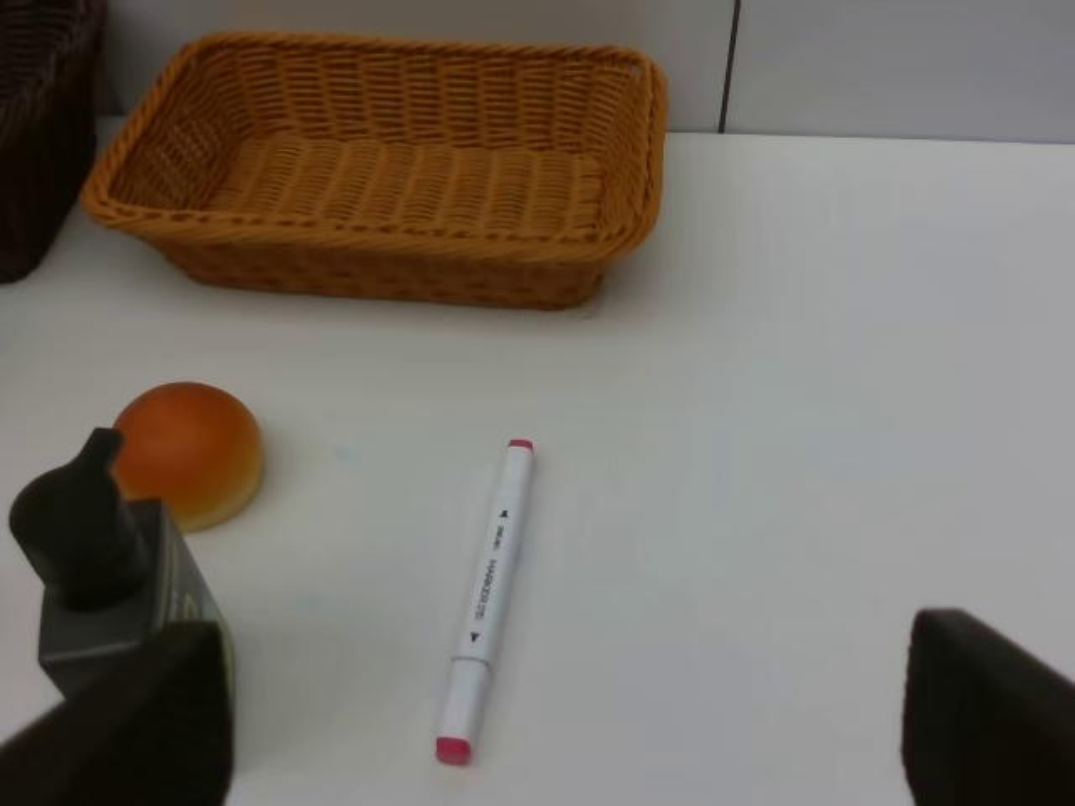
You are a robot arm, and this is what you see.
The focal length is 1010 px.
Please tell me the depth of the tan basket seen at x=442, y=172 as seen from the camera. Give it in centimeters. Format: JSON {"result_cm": 64.2}
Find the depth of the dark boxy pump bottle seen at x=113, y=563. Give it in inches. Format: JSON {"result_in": 12.4}
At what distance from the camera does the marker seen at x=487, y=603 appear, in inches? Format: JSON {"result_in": 16.5}
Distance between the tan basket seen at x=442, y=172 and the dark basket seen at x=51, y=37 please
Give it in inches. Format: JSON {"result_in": 9.9}
